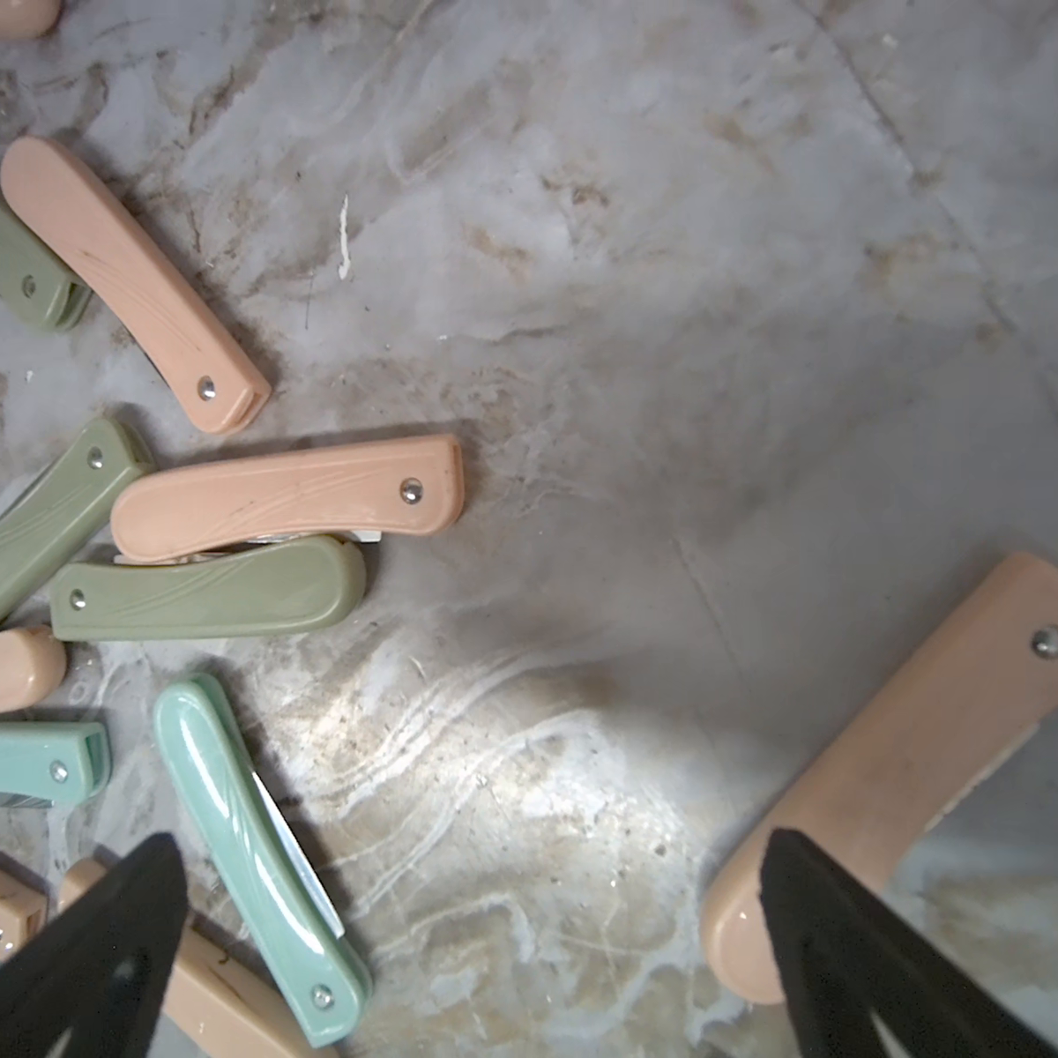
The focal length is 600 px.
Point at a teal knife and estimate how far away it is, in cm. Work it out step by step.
Pixel: (257, 851)
Opposite edges: (222, 879), (295, 841)
Span in pixels = √((295 − 222)² + (879 − 841)²) = 82 px
Physical span ≈ 2.1 cm
Distance = focal length × physical span ÷ span in pixels = 600 × 2.1 ÷ 82 = 15.4 cm
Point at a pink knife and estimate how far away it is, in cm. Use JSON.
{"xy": [926, 761], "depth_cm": 11.2}
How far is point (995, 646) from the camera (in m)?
0.108
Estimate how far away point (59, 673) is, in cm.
17.7
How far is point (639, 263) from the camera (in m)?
0.128
